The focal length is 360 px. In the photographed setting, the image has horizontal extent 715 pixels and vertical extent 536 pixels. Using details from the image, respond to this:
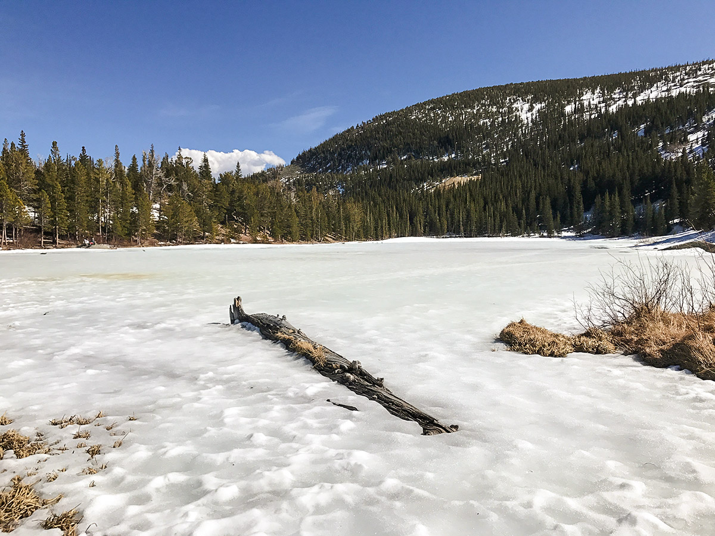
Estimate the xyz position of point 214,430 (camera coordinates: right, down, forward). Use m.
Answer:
(-1.60, 1.83, 4.02)

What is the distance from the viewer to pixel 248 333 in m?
8.38

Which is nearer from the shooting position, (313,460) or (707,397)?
(313,460)

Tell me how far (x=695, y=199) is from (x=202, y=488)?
79625 millimetres

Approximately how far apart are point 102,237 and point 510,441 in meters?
73.2

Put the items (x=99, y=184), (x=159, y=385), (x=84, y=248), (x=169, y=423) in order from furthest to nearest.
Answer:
1. (x=99, y=184)
2. (x=84, y=248)
3. (x=159, y=385)
4. (x=169, y=423)

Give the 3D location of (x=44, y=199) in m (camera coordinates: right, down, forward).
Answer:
(-43.42, -9.56, 49.91)

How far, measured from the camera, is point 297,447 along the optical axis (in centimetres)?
365

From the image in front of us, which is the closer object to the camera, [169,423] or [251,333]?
[169,423]

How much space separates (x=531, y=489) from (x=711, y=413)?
2.88 metres

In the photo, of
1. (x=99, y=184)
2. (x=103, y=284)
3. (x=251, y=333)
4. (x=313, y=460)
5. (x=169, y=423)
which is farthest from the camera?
(x=99, y=184)

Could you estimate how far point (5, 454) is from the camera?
11.1ft

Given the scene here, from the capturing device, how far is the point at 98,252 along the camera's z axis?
4381 centimetres

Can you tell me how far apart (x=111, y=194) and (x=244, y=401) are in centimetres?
7165

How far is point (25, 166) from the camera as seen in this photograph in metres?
58.8

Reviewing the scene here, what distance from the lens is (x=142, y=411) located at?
453 centimetres

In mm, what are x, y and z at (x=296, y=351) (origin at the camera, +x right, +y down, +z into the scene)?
(-1186, 1626, 6977)

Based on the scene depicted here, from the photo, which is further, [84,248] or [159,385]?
[84,248]

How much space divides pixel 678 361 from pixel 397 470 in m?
5.24

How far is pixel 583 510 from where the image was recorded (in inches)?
103

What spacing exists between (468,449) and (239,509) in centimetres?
216

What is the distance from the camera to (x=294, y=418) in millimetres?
4352

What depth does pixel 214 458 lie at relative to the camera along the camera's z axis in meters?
3.42
